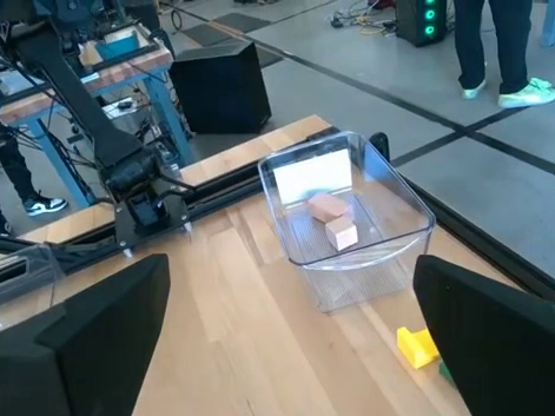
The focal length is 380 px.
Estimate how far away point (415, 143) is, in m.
2.134
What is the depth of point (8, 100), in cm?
165.5
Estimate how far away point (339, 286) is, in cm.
44.5
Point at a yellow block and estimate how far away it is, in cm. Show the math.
Location: (416, 347)
Edges: (409, 331), (426, 365)
Size in pixels = √((426 − 409)² + (365 − 331)²) = 38 px
Actual size ≈ 3.4 cm
Depth = focal length × actual size / size in pixels = 380 × 3.4 / 38 = 34.0 cm
